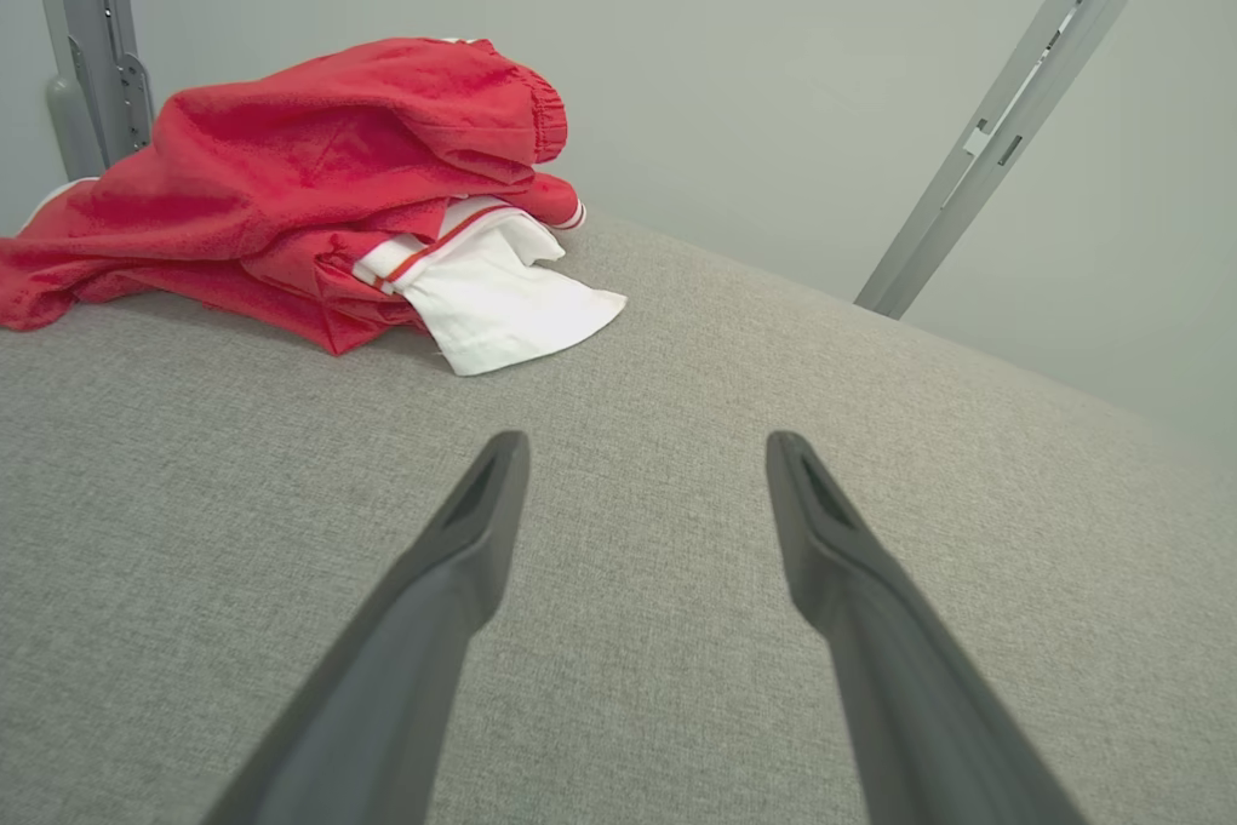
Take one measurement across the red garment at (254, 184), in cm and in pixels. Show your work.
Actual size ≈ 9.7 cm
Opposite edges: (229, 85), (292, 331)
Apparent size = √((292 − 229)² + (331 − 85)²) = 254 px
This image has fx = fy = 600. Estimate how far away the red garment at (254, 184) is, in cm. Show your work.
Depth = focal length × actual size ÷ apparent size = 600 × 9.7 ÷ 254 = 22.9 cm
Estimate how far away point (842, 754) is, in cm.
20.9
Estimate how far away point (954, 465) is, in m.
0.344
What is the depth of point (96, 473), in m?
0.198
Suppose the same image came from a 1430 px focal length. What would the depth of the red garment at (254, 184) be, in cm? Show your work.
Depth = focal length × actual size ÷ apparent size = 1430 × 9.7 ÷ 254 = 54.6 cm
